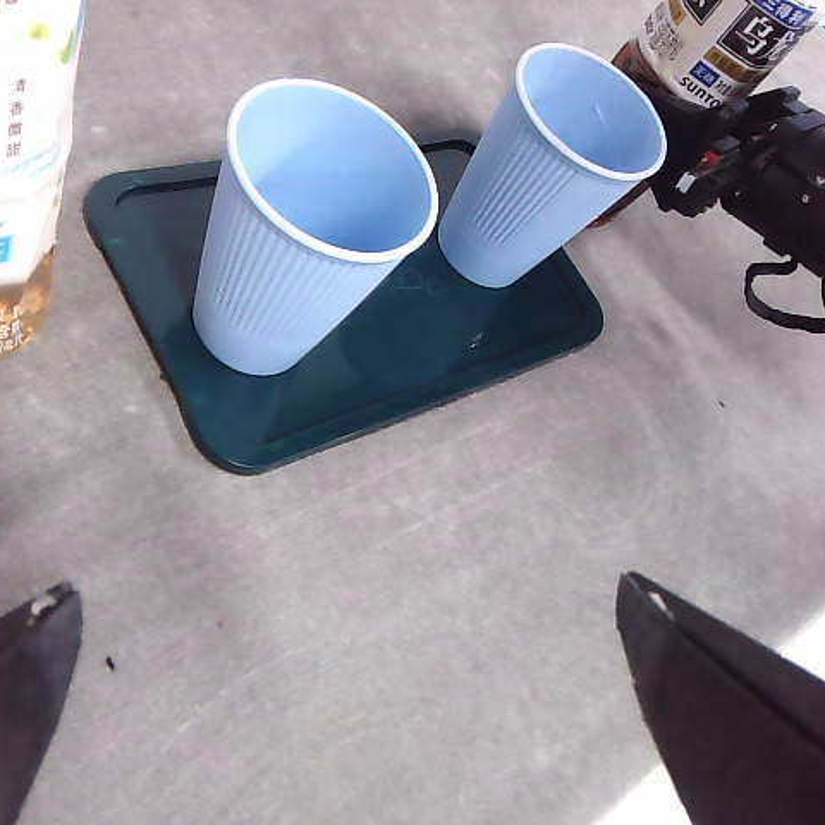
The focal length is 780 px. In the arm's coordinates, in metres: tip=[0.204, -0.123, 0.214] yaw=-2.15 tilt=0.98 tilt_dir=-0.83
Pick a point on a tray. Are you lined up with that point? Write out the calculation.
Tray: pixel (356, 387)
Going straight down, the gripper lands at: (169, 781)
Gap right in the image ≈ 0.067 m
Gap up in the image ≈ 0.175 m
Image right, in the arm's axes = (cos(yaw), sin(yaw)) = (cos(-2.15), sin(-2.15)) = (-0.547, -0.837)
Image up, in the arm's axes = (-sin(yaw), cos(yaw)) = (0.837, -0.547)
Move = gap right * image right + gap up * image up = 0.067 * (-0.547, -0.837) + 0.175 * (0.837, -0.547) = (0.110, -0.152) m
Goal = tip + move = (0.204, -0.123) + (0.110, -0.152) = (0.314, -0.275) m
Distance to move = sqrt(0.110^2 + (-0.152)^2) = 0.188 m
Lined up (within 0.02 m)? 0.188 >= 0.02, so no
